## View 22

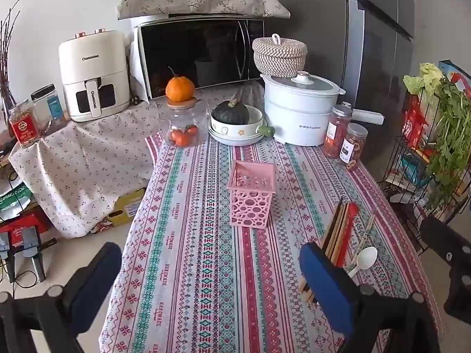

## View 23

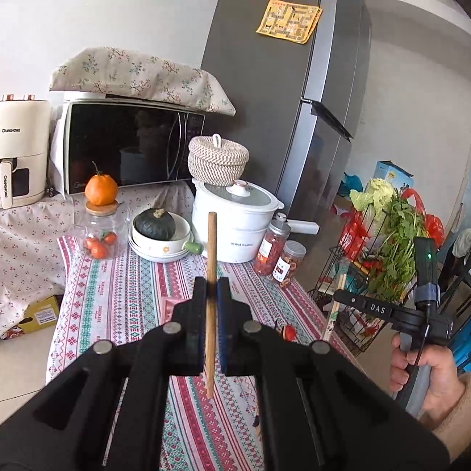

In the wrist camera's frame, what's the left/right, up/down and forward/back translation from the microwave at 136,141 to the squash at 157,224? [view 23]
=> right: 8.5cm, down: 24.1cm, back: 6.4cm
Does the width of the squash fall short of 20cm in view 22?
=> yes
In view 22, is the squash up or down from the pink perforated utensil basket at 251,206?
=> up
